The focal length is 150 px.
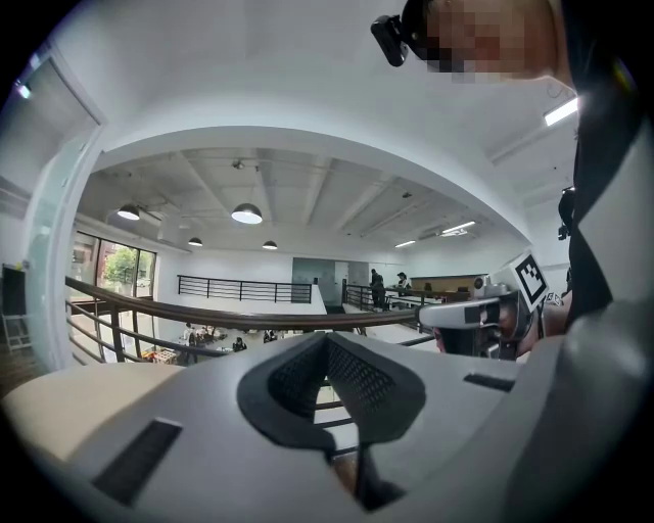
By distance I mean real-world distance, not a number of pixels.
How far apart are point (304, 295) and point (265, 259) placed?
7.766ft

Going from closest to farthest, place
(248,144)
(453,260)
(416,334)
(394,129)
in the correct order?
(248,144) < (394,129) < (416,334) < (453,260)

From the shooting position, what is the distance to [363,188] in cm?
396.9

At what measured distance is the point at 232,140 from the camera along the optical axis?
0.865 meters

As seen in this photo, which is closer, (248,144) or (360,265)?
(248,144)

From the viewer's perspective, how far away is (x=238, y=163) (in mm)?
2008

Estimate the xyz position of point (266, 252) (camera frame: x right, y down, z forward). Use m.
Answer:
(-2.589, -0.307, 6.616)

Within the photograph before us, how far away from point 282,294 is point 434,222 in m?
6.965

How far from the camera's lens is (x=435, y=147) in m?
1.213

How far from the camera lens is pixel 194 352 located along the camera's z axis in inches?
25.56

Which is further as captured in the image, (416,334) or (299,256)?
(299,256)

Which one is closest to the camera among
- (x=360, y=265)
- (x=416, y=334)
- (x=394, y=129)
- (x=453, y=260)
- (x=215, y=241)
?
(x=394, y=129)

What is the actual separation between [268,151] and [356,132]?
248.9cm

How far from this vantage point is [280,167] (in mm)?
3150

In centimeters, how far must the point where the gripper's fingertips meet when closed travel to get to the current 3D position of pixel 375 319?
89.5

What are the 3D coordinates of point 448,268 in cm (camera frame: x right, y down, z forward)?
(497.9, 34.2, 526.5)

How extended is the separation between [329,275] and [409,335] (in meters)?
4.698

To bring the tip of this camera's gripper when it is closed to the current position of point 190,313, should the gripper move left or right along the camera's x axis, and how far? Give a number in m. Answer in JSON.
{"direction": "left", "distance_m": 0.737}

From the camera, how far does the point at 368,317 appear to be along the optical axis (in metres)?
0.894

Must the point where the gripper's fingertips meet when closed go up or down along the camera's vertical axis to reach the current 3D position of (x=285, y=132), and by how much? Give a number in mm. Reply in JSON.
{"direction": "up", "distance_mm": 919}

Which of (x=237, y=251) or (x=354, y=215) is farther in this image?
(x=237, y=251)

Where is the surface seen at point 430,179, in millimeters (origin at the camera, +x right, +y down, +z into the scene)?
(1010, -768, 1205)

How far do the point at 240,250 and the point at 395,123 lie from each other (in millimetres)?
6893

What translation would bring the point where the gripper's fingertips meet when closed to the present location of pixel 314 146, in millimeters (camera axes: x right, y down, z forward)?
(-84, -893, 884)

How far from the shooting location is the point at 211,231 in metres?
6.047

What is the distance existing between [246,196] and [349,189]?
122.75 inches

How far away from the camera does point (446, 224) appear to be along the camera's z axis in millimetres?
5070
